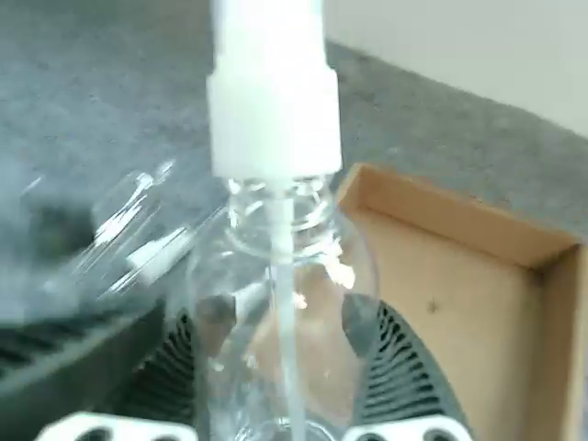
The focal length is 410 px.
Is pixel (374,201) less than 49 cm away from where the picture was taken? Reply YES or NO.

YES

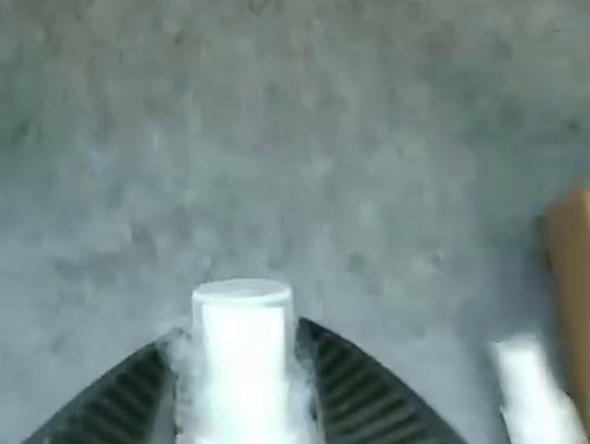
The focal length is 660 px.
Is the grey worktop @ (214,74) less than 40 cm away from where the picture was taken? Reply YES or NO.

YES

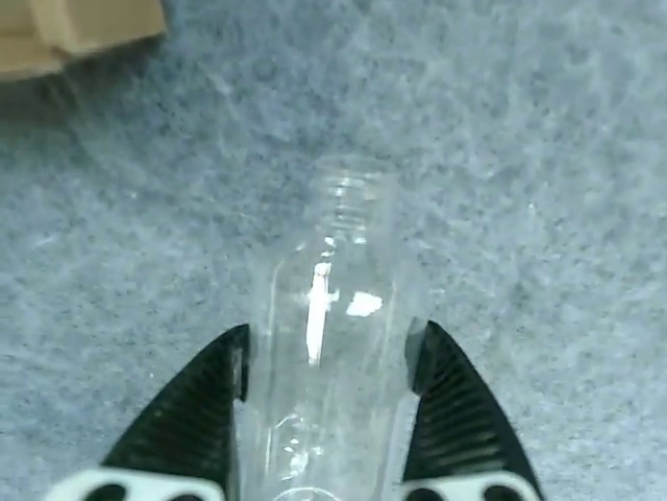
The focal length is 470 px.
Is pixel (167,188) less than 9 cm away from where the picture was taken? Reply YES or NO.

NO

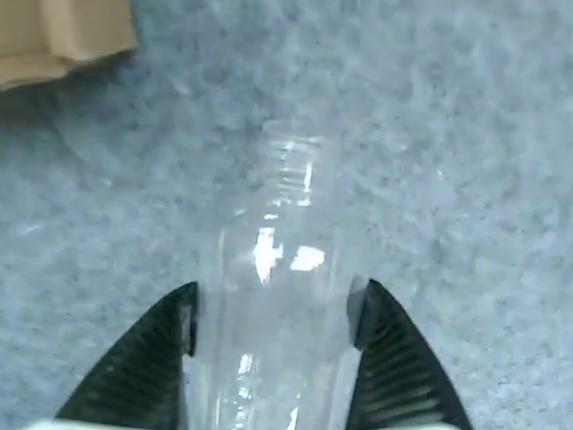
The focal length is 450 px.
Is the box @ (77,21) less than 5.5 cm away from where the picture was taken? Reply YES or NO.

NO

